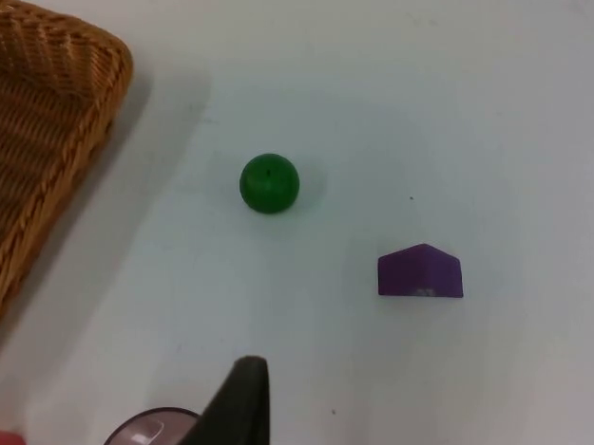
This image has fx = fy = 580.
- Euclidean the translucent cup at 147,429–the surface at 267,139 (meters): 0.26
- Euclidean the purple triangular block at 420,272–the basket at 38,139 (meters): 0.31
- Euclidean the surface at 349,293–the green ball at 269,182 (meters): 0.10
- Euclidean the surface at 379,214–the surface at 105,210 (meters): 0.21
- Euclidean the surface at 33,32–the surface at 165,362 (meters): 0.27
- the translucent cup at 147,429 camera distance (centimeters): 29
